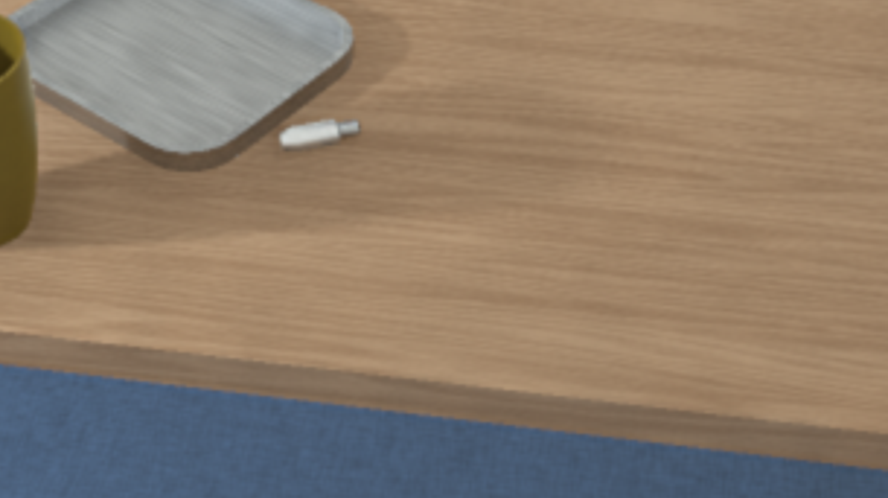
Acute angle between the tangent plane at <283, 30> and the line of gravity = 89°
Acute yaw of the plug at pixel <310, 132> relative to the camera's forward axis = 72°
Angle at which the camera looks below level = 44°
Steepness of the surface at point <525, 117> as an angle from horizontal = 0°
